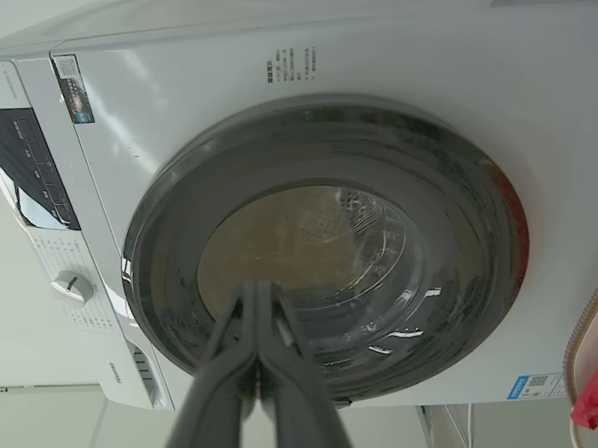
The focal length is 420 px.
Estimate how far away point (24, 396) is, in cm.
175.7
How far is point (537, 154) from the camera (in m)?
0.44
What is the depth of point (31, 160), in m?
0.47
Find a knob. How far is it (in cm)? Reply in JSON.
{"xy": [73, 286], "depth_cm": 57.8}
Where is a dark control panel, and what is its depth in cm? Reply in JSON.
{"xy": [24, 173], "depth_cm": 48.5}
